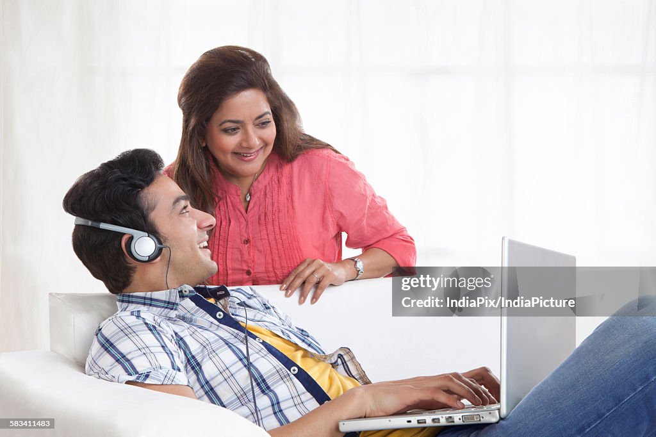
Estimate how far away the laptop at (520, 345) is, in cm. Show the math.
Edges: (340, 428), (574, 258)
Actual size ~ 42.9 cm
Size in pixels = sqrt((574 - 340)**2 + (428 - 258)**2) = 289 px
Focal length ~ 1670 px
Distance = focal length * actual size / size in pixels = 1670 * 42.9 / 289 = 247.9 cm
